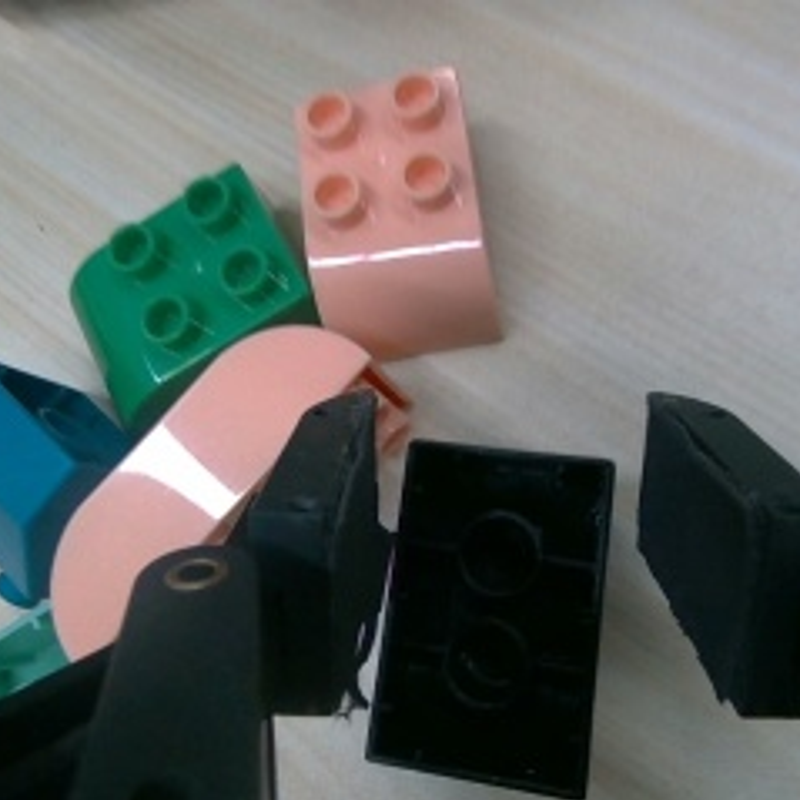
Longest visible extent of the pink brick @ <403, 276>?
Estimated 49 millimetres.
